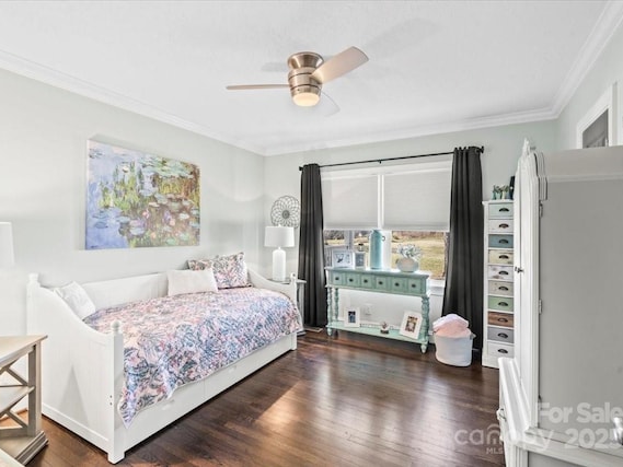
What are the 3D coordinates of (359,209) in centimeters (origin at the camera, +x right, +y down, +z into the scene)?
(64, -32, 442)

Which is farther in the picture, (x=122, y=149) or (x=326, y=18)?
(x=122, y=149)

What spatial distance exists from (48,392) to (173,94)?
8.42 feet

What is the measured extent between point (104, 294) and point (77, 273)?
0.28m

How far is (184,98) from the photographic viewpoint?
306 centimetres

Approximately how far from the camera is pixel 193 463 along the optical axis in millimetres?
1881

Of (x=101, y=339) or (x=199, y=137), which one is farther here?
(x=199, y=137)

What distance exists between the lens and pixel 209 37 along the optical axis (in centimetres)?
208

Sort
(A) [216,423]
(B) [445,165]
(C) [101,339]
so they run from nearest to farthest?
(C) [101,339]
(A) [216,423]
(B) [445,165]

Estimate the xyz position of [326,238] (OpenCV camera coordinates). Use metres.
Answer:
(0.21, 0.08, 4.72)

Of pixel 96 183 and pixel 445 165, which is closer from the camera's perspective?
pixel 96 183

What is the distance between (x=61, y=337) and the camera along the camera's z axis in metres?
2.12

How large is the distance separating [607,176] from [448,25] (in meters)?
1.39

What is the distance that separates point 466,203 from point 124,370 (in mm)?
3544

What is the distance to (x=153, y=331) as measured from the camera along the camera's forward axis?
86.6 inches

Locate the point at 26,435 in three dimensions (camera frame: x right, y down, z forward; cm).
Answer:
(-174, 124, 193)

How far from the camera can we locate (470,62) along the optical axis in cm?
246

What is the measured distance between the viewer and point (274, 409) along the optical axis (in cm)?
247

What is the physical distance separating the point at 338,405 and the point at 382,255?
211 centimetres

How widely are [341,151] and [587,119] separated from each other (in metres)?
2.63

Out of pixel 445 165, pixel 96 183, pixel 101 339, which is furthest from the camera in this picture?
pixel 445 165

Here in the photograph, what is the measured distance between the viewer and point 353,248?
15.0ft

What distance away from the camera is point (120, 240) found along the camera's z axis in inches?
120
